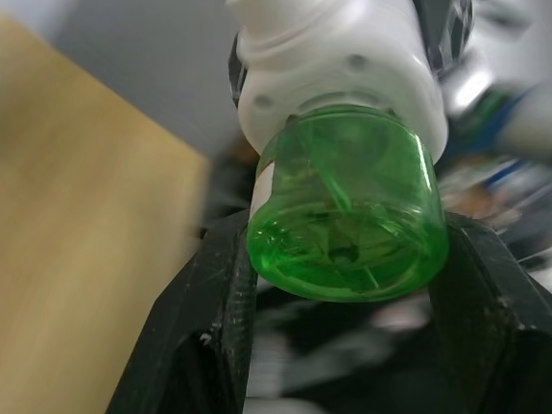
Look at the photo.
Input: Measured side to side, is the green liquid bottle larger than 3 inches? Reply YES or NO.
Output: NO
Input: What distance separates the green liquid bottle from the camera, in inches?
Output: ~2.7 inches
